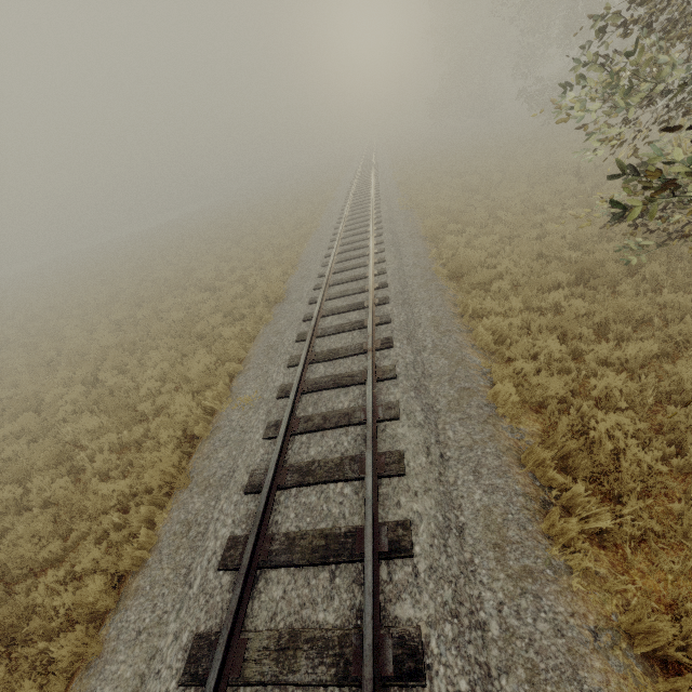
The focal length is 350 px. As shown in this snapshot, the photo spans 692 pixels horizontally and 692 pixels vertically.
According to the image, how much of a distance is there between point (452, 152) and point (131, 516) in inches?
1368

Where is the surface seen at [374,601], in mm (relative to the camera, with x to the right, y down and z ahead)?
(300, 2679, 3625)

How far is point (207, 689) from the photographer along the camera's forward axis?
327 cm

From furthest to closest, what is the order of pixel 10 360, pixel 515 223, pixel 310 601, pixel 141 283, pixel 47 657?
pixel 141 283 > pixel 10 360 > pixel 515 223 > pixel 47 657 > pixel 310 601

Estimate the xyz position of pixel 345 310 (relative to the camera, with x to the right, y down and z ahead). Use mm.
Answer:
(-15, -974, 9586)

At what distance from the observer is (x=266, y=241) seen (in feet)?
69.9

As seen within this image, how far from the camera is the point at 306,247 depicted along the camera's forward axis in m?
17.4

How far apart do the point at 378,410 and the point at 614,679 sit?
3894 millimetres

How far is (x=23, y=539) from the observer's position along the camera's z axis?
6152mm

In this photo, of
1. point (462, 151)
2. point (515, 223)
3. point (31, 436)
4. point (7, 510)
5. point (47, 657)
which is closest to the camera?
point (47, 657)

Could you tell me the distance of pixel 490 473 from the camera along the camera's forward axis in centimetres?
471

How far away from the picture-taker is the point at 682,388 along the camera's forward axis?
5.45 meters

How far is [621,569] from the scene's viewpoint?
154 inches

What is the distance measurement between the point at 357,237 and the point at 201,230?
2445cm

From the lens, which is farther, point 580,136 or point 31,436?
point 580,136

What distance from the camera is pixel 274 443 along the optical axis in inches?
240

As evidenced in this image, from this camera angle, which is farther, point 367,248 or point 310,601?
point 367,248

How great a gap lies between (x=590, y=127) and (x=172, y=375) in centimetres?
2967

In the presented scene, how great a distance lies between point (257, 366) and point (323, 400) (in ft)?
9.24
